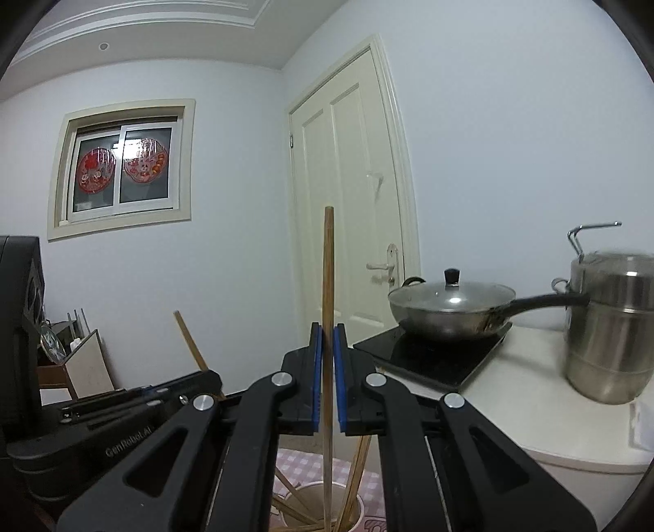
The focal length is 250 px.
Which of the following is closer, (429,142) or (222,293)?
(429,142)

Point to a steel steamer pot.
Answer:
[613, 327]

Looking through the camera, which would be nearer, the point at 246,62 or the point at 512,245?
the point at 512,245

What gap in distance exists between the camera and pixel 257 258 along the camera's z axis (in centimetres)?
159.3

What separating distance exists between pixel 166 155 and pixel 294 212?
981mm

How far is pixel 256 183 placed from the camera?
157.1 centimetres

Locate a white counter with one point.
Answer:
(531, 409)

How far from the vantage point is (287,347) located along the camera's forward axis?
5.636ft

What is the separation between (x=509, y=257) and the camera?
611 mm

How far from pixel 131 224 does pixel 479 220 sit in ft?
5.61

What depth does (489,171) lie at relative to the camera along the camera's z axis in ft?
2.04

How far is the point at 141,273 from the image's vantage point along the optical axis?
1196 millimetres

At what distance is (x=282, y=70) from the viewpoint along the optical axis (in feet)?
5.29

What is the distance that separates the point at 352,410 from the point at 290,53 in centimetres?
221.6

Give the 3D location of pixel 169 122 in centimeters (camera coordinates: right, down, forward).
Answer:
(-107.2, -98.7, 128.5)

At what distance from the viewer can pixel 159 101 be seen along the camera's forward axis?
1136 millimetres

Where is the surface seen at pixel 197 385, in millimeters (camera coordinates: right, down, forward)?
(-80, 74, 130)

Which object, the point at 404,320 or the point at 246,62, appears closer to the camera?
the point at 404,320

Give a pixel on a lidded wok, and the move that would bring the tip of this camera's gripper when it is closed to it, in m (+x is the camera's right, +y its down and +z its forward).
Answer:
(449, 307), offset (0.239, 0.042, 0.315)

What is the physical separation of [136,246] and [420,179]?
1.51 meters
